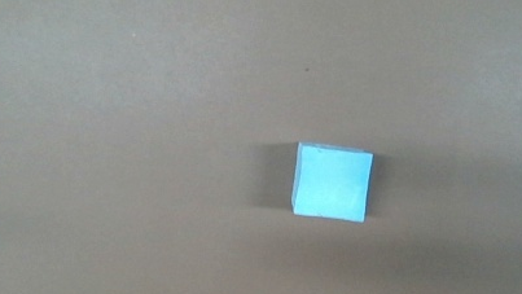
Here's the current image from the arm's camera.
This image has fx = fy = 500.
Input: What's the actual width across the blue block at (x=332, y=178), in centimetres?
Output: The estimated width of the blue block at (x=332, y=178) is 6.4 centimetres.
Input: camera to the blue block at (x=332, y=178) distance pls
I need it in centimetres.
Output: Relative to the camera, the blue block at (x=332, y=178) sits at a depth of 43.0 centimetres.
